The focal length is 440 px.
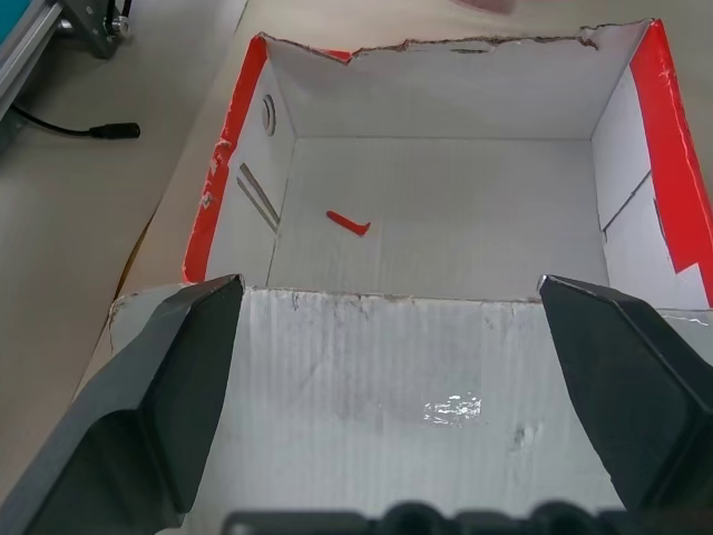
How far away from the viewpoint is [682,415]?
0.06 meters

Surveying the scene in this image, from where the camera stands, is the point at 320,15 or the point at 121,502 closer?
the point at 121,502

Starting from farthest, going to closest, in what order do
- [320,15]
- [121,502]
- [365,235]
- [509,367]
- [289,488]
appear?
[320,15]
[365,235]
[289,488]
[509,367]
[121,502]

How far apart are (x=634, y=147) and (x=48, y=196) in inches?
14.80

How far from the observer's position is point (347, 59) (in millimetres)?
238

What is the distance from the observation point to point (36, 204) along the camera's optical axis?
12.46 inches

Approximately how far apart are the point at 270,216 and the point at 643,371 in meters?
0.22

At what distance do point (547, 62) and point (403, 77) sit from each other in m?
0.07

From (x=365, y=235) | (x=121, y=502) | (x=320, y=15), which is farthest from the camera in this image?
(x=320, y=15)

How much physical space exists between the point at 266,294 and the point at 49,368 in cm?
19.0

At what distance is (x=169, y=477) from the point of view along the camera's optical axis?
0.07 metres

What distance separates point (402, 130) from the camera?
0.939 feet

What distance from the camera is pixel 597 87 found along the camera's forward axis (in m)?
0.23

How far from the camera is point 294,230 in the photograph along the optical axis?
0.903 ft

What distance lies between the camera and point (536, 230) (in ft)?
0.84

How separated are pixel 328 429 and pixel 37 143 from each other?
0.34 metres

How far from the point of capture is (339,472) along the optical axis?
169mm

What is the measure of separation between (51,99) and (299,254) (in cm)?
27.0

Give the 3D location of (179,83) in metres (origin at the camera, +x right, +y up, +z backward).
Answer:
(-0.142, 0.149, -0.347)

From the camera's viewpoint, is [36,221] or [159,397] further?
[36,221]

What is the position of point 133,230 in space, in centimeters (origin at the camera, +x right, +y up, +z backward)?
(-15.2, 2.7, -29.6)

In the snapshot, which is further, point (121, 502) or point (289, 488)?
point (289, 488)

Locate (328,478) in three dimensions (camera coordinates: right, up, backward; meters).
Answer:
(-0.011, -0.082, -0.171)
